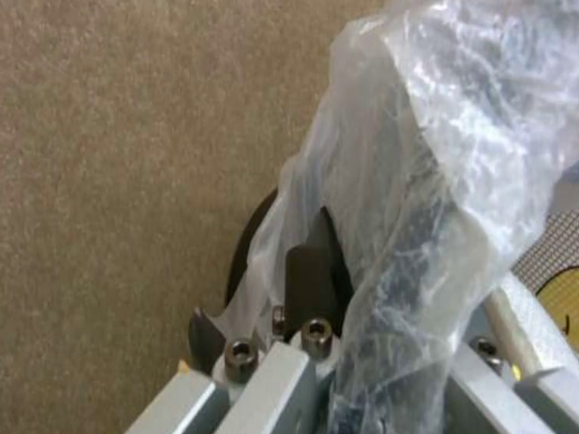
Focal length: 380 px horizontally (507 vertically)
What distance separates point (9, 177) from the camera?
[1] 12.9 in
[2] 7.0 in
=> [1] 12.9 in
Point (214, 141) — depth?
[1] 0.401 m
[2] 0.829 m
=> [1] 0.401 m
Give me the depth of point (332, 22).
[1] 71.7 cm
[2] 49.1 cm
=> [2] 49.1 cm
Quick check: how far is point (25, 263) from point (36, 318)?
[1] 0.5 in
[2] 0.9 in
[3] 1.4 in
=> [3] 1.4 in
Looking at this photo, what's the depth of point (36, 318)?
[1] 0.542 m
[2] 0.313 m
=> [2] 0.313 m
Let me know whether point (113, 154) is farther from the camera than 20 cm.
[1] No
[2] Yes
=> [2] Yes
